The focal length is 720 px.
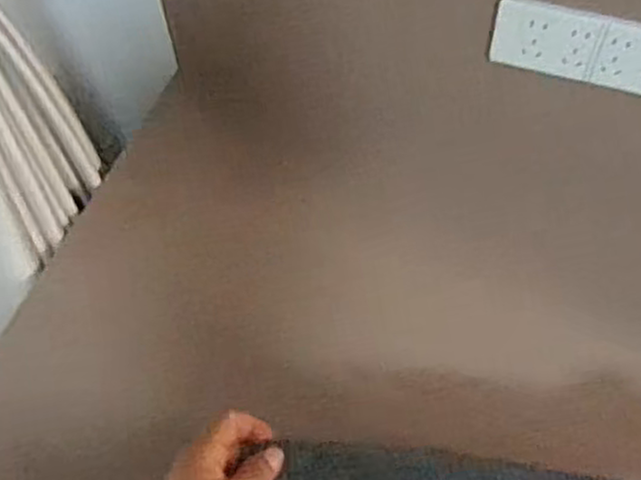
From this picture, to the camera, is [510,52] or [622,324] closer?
[510,52]

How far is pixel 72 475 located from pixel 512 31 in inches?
23.50

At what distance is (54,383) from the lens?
2.353ft

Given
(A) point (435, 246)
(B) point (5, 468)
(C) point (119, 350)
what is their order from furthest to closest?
1. (A) point (435, 246)
2. (C) point (119, 350)
3. (B) point (5, 468)

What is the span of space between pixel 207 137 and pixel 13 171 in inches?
8.08

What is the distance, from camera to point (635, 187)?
78.1 centimetres

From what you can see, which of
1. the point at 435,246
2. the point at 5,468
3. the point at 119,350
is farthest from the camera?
the point at 435,246

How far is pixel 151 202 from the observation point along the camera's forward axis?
0.800m

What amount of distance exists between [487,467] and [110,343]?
0.418 metres

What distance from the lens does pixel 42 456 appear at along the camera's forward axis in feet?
2.278

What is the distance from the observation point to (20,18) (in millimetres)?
951

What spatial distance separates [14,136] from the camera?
688 millimetres

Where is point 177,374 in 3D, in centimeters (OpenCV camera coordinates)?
(-15.2, 14.4, 78.2)

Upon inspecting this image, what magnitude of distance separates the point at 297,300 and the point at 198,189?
16.8 cm

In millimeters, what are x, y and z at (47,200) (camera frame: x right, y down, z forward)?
(-279, -41, 759)

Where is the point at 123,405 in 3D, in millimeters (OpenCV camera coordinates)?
(-200, 168, 749)

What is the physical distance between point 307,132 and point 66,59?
15.50 inches

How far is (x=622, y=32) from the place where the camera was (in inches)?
25.46

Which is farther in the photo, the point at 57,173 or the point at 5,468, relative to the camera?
the point at 57,173

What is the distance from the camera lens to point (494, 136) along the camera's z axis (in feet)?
2.692

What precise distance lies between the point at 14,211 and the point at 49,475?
9.92 inches

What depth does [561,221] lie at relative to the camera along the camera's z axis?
80.8 centimetres
